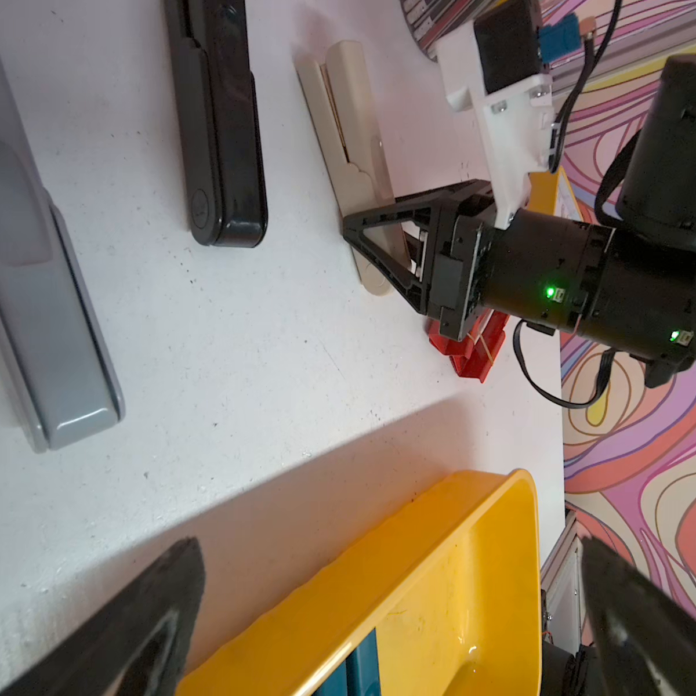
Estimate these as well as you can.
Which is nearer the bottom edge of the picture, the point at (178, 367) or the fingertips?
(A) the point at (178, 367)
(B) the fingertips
(B) the fingertips

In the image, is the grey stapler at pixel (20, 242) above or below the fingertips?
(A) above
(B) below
(A) above

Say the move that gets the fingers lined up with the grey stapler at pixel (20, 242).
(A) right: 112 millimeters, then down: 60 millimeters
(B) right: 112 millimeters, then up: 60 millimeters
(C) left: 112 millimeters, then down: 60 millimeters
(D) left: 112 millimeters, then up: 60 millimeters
(D) left: 112 millimeters, then up: 60 millimeters

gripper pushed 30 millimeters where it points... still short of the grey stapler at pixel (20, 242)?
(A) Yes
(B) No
(A) Yes

